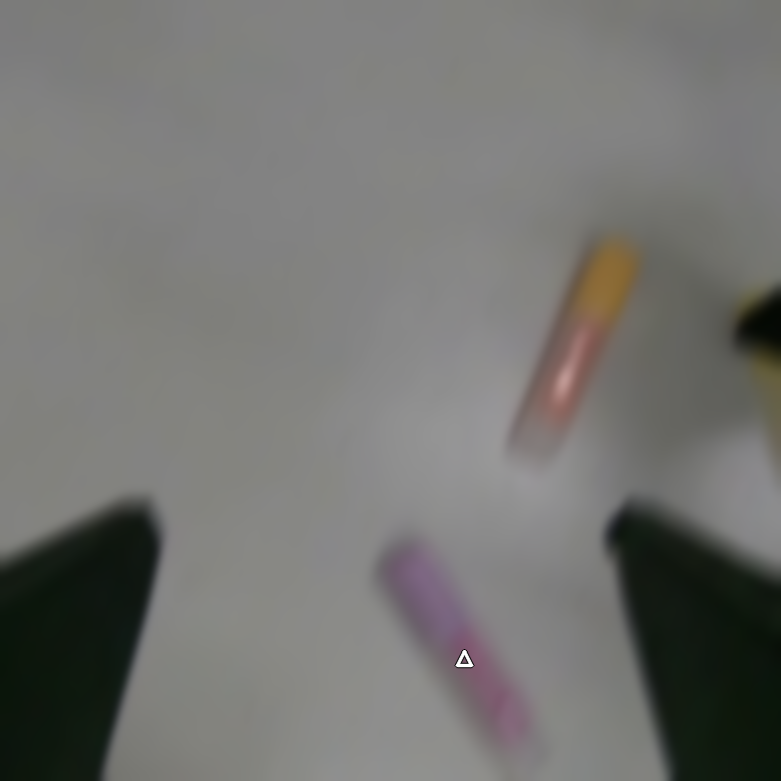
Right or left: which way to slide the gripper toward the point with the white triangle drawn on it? right
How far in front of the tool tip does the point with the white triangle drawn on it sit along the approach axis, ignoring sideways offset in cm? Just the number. 5.9
